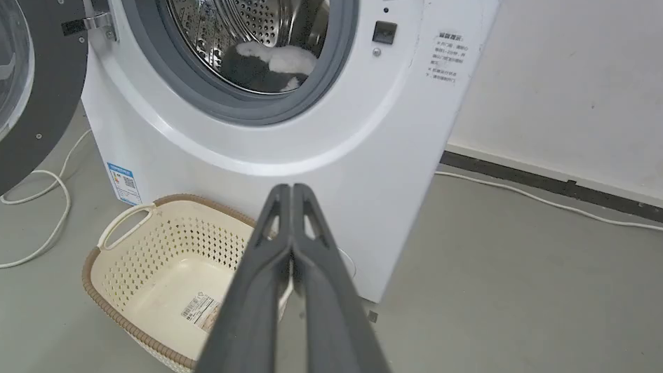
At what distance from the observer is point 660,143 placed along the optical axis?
0.86 metres

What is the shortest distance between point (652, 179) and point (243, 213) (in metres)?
0.98

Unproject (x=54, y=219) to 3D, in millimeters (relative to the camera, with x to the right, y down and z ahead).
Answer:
(-637, 73, 713)

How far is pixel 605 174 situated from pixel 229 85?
3.058ft

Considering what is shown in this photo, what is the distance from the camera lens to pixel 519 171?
987mm

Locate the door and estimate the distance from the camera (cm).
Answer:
(45, 100), 44.2 cm

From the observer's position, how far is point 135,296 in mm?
587

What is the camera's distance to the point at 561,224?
2.996 feet

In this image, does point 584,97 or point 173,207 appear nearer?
point 173,207

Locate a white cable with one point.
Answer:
[68,203]

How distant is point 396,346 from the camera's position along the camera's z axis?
0.62m

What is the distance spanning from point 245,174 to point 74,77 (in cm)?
29.6

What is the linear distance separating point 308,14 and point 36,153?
0.56 metres

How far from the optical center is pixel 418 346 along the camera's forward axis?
0.63 meters

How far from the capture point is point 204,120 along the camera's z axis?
55.2 cm

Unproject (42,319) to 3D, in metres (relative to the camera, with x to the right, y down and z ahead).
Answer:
(-0.520, 0.240, 0.543)

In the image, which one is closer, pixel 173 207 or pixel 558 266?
pixel 173 207

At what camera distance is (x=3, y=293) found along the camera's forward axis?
56.4cm

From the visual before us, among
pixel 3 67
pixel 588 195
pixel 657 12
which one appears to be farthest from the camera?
pixel 588 195
